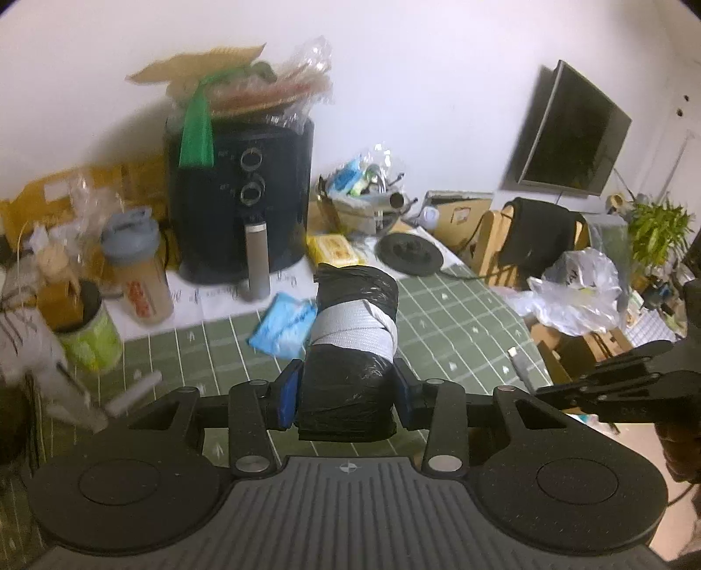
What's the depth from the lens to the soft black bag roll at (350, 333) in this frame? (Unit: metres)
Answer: ~0.148 m
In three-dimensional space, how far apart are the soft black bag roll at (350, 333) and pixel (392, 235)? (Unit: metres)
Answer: ~0.622 m
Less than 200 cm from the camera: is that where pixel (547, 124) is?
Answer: Yes
